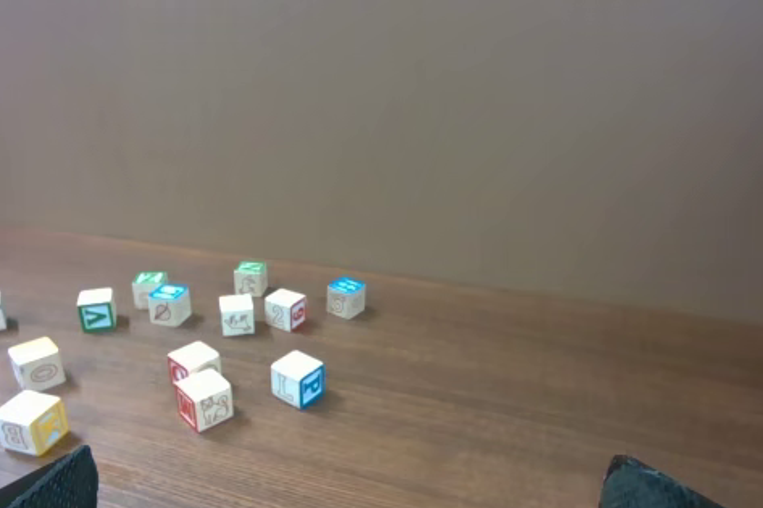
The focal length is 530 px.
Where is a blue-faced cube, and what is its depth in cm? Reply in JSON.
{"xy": [299, 371], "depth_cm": 39.7}
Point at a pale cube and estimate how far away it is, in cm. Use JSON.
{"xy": [29, 420], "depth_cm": 33.8}
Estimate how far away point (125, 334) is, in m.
0.49
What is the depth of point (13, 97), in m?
0.69
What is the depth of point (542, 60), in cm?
51.1
